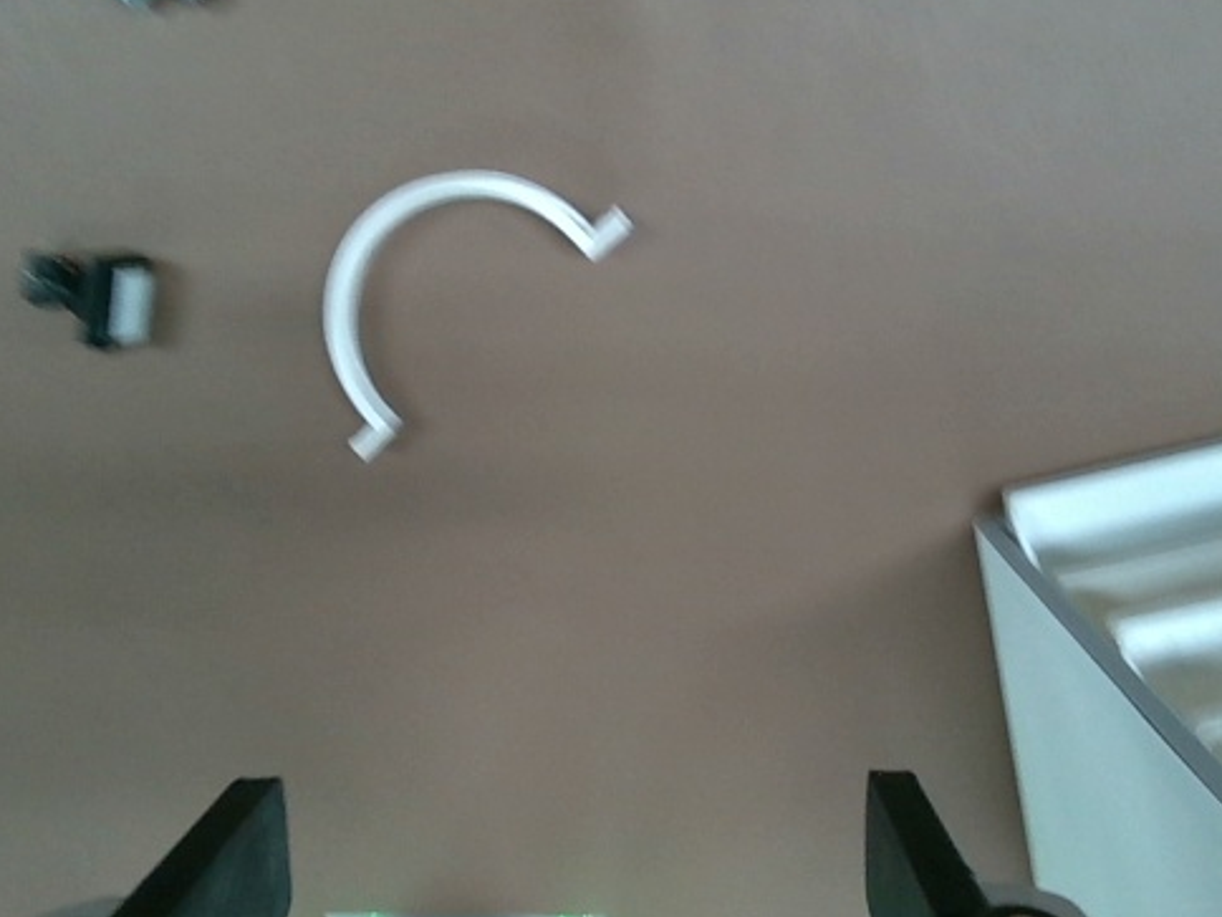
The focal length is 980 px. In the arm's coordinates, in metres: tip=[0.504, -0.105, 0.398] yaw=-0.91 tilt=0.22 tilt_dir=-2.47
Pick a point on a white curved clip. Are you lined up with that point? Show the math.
White curved clip: pixel (402, 203)
Going straight down, the gripper lands at: (622, 316)
Error right in the image ≈ -0.114 m
Error up in the image ≈ 0.066 m
Image right, in the arm's axes = (cos(yaw), sin(yaw)) = (cos(-0.91), sin(-0.91)) = (0.614, -0.790)
Image up, in the arm's axes = (-sin(yaw), cos(yaw)) = (0.790, 0.614)
Move = error right × image right + error up × image up = -0.114 × (0.614, -0.790) + 0.066 × (0.790, 0.614) = (-0.018, 0.131) m
Target = tip + move = (0.504, -0.105) + (-0.018, 0.131) = (0.486, 0.026) m
Distance to move = √((-0.018)² + 0.131²) = 0.132 m
Lined up (within 0.02 m)? 0.132 ≥ 0.02, so no
